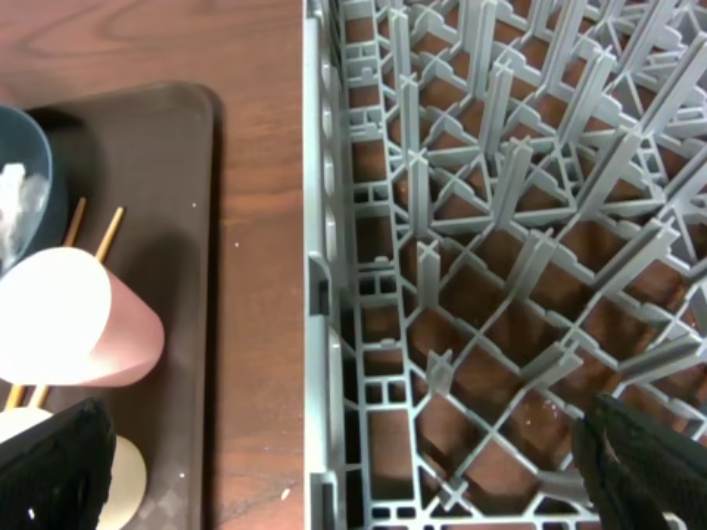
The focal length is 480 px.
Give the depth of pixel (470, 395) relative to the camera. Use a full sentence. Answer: From the viewpoint of this photo, pixel (470, 395) is 29 centimeters away.
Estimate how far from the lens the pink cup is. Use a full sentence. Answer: Along the camera's viewing axis, the pink cup is 25 centimeters out.
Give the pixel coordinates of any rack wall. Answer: (329, 295)
